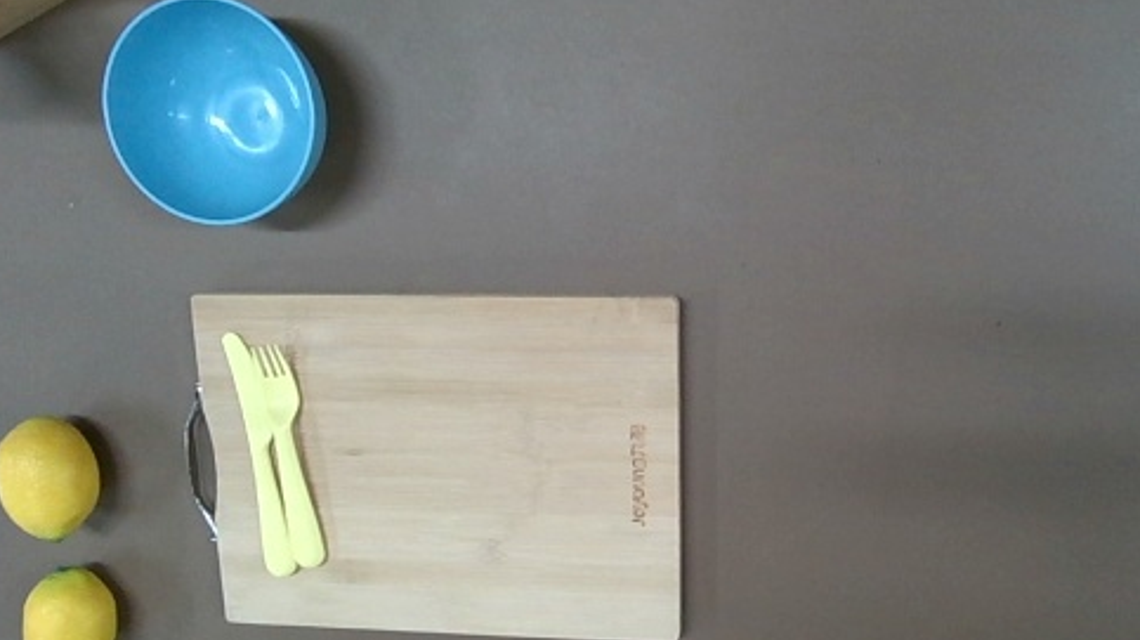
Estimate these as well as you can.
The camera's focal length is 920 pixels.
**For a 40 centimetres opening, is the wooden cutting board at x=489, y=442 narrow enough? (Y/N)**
Y

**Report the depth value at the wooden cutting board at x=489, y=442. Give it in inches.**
24.1

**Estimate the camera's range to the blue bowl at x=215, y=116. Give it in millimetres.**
581

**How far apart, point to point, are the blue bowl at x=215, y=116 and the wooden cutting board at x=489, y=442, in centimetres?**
27.2

